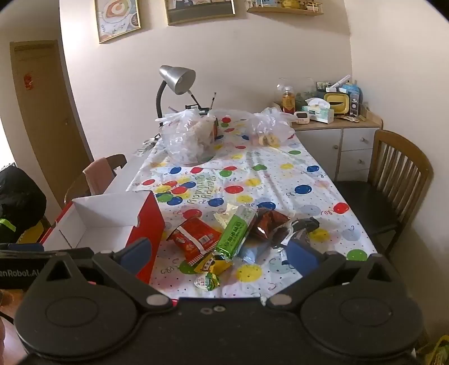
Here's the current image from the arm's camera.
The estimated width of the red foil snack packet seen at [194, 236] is 76 mm.
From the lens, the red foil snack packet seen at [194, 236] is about 411 mm away.
